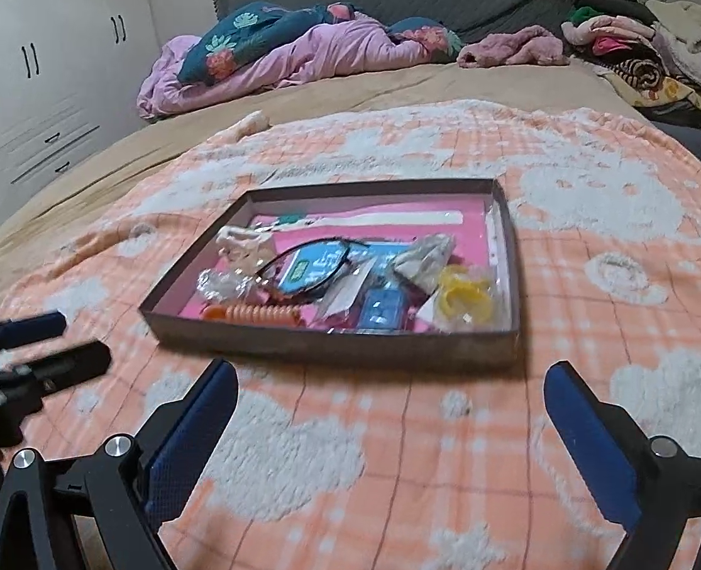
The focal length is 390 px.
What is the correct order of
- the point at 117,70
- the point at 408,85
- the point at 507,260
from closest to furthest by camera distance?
the point at 507,260 < the point at 408,85 < the point at 117,70

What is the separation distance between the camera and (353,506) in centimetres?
19.4

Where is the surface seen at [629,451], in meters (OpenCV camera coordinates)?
(0.058, 0.037, 0.061)

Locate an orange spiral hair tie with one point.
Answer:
[263,314]

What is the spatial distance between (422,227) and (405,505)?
27.6 centimetres

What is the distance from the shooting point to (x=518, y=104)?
73.6cm

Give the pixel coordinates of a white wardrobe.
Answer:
(17,66)

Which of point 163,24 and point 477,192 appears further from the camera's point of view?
point 163,24

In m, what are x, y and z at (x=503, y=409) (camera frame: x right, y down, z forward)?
(0.092, 0.078, 0.216)

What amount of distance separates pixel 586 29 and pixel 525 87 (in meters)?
0.731

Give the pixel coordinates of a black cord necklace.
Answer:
(310,264)

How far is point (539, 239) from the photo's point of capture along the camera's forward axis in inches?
13.16

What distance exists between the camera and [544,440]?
19.1cm

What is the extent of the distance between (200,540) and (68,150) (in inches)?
101.95

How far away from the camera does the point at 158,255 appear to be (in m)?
0.453

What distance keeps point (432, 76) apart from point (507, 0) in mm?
942

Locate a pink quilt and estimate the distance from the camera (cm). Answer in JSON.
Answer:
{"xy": [294, 53], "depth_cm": 137.7}

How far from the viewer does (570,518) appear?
15.0 centimetres

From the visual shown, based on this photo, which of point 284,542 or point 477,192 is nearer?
point 284,542

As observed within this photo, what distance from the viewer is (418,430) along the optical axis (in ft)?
0.732

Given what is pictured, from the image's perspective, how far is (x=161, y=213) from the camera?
494 millimetres
